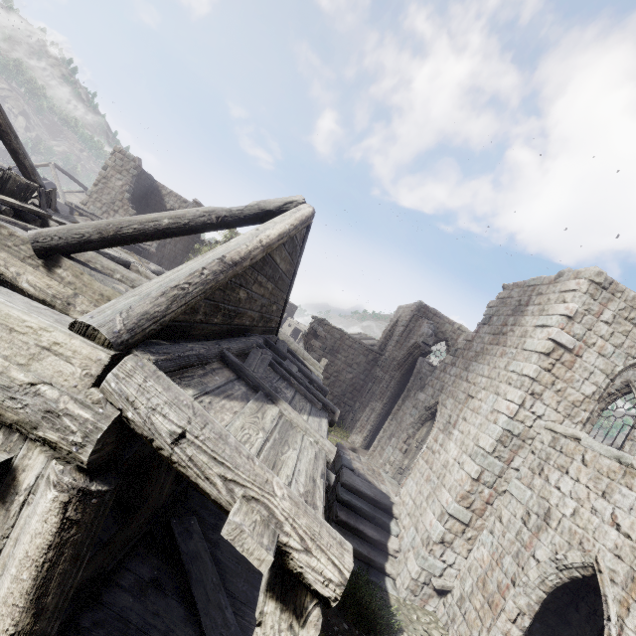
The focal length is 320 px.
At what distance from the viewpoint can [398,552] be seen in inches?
398

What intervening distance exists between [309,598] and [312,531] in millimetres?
607

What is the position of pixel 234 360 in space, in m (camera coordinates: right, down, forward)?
(-1.27, 0.64, 4.79)

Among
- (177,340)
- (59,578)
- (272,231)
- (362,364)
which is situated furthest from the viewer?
(362,364)

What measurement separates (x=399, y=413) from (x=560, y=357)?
837cm

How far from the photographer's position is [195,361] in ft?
12.1

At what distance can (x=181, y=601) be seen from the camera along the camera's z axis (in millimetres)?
4270

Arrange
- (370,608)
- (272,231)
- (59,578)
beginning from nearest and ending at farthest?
(59,578), (272,231), (370,608)

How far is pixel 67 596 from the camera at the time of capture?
2475 mm

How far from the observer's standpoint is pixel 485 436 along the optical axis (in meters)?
9.41

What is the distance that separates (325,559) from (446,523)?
863cm

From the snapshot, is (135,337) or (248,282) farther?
(248,282)

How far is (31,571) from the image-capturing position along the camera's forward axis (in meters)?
2.25

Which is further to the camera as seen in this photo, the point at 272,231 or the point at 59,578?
the point at 272,231

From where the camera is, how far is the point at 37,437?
7.76 ft

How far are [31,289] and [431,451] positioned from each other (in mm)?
12149

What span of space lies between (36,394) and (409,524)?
11.4 m

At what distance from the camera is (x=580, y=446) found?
791 cm

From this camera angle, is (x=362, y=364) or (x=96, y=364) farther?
(x=362, y=364)

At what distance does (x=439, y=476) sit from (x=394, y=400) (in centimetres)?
1186

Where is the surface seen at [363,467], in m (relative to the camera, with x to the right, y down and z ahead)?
(1.91, 6.32, 13.44)

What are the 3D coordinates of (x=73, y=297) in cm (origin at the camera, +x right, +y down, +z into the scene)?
(-385, -32, 499)

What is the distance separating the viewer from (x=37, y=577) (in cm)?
226
